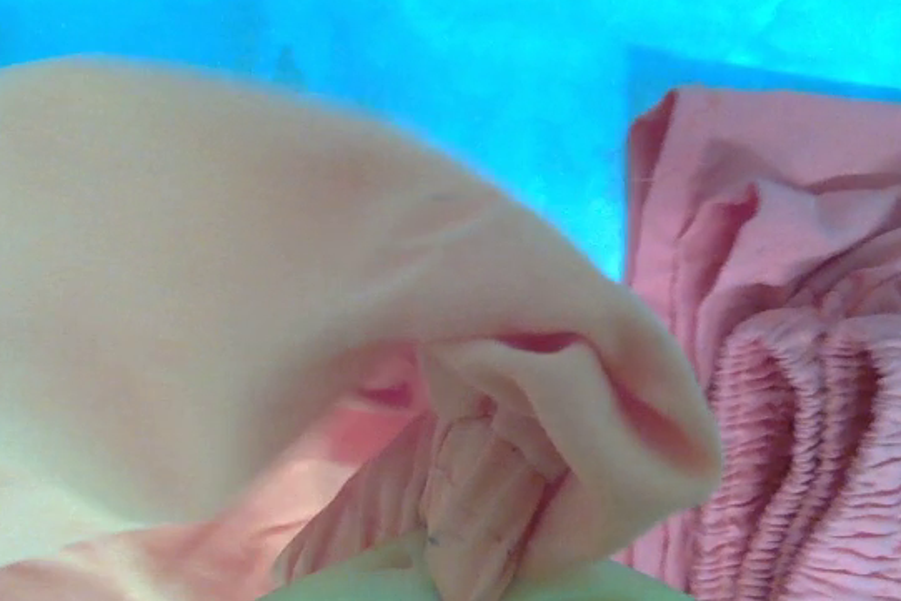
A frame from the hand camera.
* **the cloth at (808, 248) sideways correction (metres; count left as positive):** -0.100
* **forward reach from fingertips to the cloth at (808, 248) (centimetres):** 10.5
